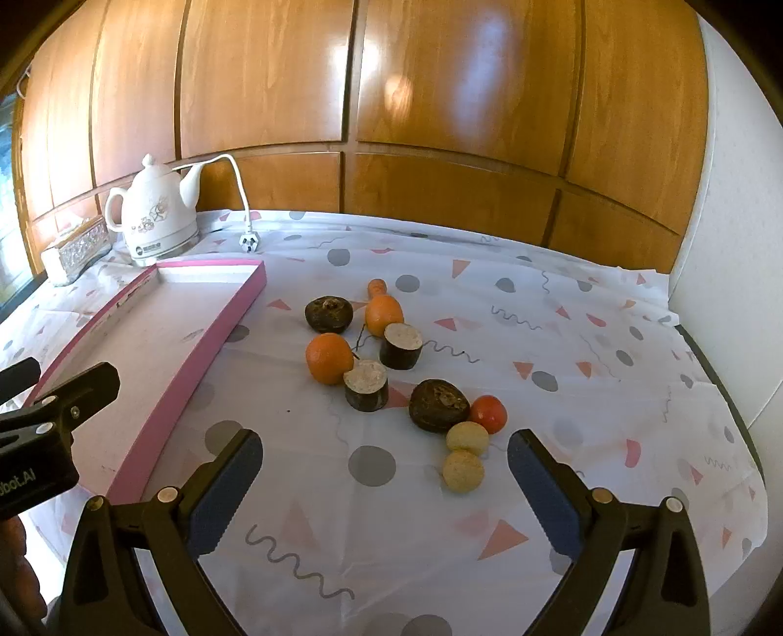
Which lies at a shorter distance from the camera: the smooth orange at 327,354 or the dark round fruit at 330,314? The smooth orange
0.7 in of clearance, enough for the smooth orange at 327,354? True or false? False
